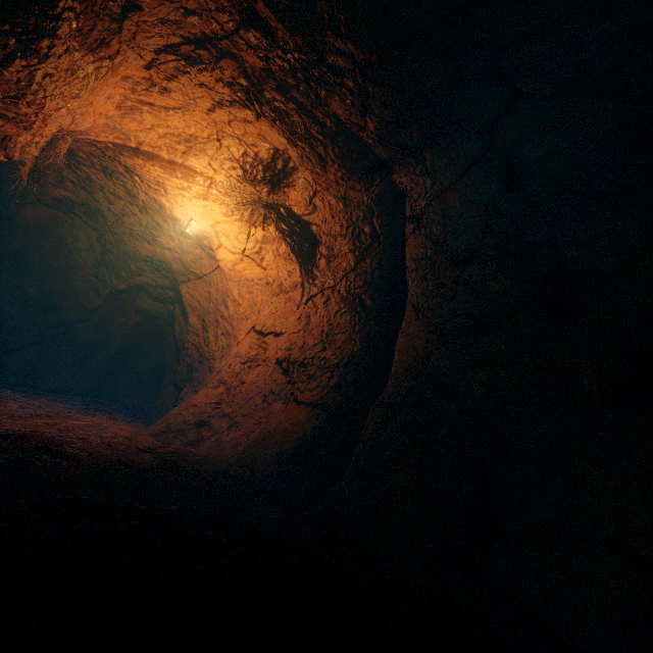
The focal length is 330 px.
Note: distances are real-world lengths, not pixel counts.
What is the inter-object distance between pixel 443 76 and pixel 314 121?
1.60 meters

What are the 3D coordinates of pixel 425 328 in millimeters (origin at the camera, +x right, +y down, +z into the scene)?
(1235, 19, 4055)

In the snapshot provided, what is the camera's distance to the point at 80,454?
2.61m

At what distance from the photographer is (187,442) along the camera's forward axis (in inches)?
222

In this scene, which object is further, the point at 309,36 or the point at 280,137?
the point at 280,137

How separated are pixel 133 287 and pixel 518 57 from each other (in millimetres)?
10174

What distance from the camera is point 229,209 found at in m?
6.83

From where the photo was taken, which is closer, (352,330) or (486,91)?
(486,91)

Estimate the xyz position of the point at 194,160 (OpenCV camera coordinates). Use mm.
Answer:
(-2556, -3208, 6316)

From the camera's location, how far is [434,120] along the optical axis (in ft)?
12.9

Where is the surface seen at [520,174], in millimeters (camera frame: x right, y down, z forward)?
(2218, -1729, 3727)

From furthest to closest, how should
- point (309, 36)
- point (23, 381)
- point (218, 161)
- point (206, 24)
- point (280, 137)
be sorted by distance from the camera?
point (23, 381) > point (218, 161) > point (280, 137) > point (206, 24) > point (309, 36)

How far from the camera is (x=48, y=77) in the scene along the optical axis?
335 centimetres

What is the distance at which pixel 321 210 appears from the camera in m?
5.83

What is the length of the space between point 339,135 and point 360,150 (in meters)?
0.38

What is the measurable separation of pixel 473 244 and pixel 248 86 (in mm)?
3469

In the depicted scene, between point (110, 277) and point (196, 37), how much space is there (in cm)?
721

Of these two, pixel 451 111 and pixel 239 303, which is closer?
pixel 451 111

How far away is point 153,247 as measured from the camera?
8.49 meters

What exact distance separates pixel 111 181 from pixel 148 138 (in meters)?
1.77

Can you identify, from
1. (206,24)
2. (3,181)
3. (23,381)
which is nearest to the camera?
(206,24)

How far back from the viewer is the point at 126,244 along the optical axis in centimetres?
864

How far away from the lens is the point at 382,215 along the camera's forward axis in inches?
204
